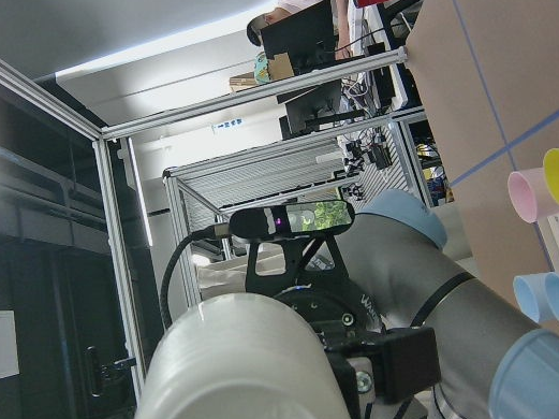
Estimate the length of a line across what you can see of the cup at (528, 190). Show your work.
Physical size ≈ 7.0 cm
Endpoints: (519, 171), (542, 217)
Apparent size = √((542 - 519)² + (217 - 171)²) = 51 px
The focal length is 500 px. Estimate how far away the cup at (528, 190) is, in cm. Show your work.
Depth = focal length × physical size / apparent size = 500 × 7.0 / 51 = 68.6 cm
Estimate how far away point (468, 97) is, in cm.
103.2
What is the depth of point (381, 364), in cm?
23.4
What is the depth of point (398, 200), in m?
0.469
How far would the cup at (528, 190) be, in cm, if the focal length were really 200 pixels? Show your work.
Depth = focal length × physical size / apparent size = 200 × 7.0 / 51 = 27.5 cm
